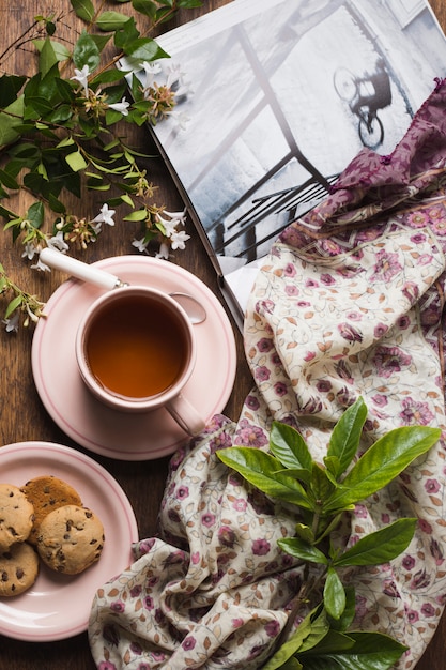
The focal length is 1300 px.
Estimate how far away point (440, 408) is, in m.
0.992
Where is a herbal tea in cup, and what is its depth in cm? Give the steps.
Location: (139, 353)
Endpoints: (103, 294), (189, 434)
Size in pixels = √((189 - 103)² + (434 - 294)²) = 164 px
True size ≈ 12.2 cm
Depth = focal length × true size / size in pixels = 1300 × 12.2 / 164 = 96.7 cm
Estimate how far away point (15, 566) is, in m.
0.948
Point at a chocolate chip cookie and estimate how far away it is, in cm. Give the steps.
Location: (71, 539)
Endpoints: (51, 568), (90, 509)
Size in pixels = √((90 - 51)² + (568 - 509)²) = 71 px
True size ≈ 5.1 cm
Depth = focal length × true size / size in pixels = 1300 × 5.1 / 71 = 93.4 cm
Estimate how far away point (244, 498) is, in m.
0.972
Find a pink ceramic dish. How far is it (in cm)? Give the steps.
Location: (101, 416)
Endpoints: (43, 401), (229, 324)
Size in pixels = √((229 - 43)² + (401 - 324)²) = 201 px
True size ≈ 15.2 cm
Depth = focal length × true size / size in pixels = 1300 × 15.2 / 201 = 98.3 cm
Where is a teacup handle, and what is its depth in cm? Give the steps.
Location: (185, 415)
Endpoints: (171, 399), (200, 431)
Size in pixels = √((200 - 171)² + (431 - 399)²) = 43 px
True size ≈ 3.2 cm
Depth = focal length × true size / size in pixels = 1300 × 3.2 / 43 = 96.7 cm
